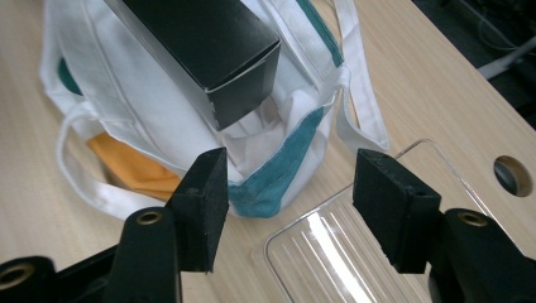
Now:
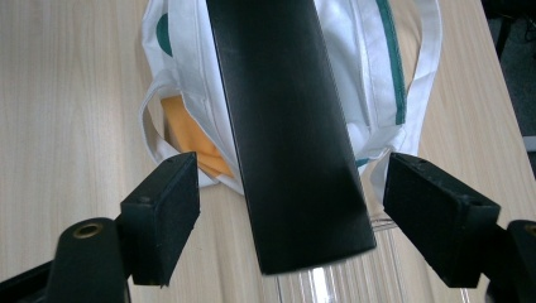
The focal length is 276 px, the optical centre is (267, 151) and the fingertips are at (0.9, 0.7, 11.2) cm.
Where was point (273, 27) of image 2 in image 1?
out of view
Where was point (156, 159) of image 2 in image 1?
[99, 206]
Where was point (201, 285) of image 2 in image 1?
out of view
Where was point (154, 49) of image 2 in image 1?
[62, 94]
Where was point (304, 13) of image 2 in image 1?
out of view
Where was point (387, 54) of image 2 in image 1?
[299, 8]
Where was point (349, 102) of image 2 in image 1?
[286, 73]
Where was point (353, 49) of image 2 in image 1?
[266, 18]
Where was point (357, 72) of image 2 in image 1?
[278, 36]
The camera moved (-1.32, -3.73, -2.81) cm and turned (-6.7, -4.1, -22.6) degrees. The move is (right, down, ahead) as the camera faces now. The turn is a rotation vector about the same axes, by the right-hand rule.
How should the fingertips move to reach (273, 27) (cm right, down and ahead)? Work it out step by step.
In image 1: out of view, so can't triangulate
Depth by eye: about 11.8 cm
Right of the camera = (x - centre x) * depth / focal length = (273 - 267) * 11.8 / 276 = 0.3 cm
Down from the camera = (y - centre y) * depth / focal length = (27 - 151) * 11.8 / 276 = -5.3 cm
From the fingertips = (right, down, depth) - fingertips = (0.3, -5.3, 11.8) - (0.9, 0.7, 11.2) = (-0.6, -6.0, 0.6) cm
Would the fingertips close on that exact spot? no
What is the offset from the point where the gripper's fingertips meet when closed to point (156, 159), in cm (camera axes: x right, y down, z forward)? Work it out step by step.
In image 1: (99, 206)
Lens distortion: small
Corrected for the turn = (99, 206) rotated by (6.7, 4.1, 22.6) degrees = (123, 111)
Parallax in y = 111 - 159 = -48 px
Pixels from centre = 111 - 151 = -40 px
Depth = (focal length * move down - pixels from centre * move ahead) / parallax = (276 * (-3.73) - (-40) * (-2.81)) / (-48) = (-1029.48 - 112.4) / (-48) = -1141.88 / (-48) = 23.8 cm
Right of the camera = (x - centre x) * depth / focal length = (156 - 267) * 23.8 / 276 = -9.6 cm
Down from the camera = (y - centre y) * depth / focal length = (159 - 151) * 23.8 / 276 = 0.7 cm
From the fingertips = (right, down, depth) - fingertips = (-9.6, 0.7, 23.8) - (0.9, 0.7, 11.2) = (-10.5, 0.0, 12.6) cm
Would the fingertips close on that exact spot? no
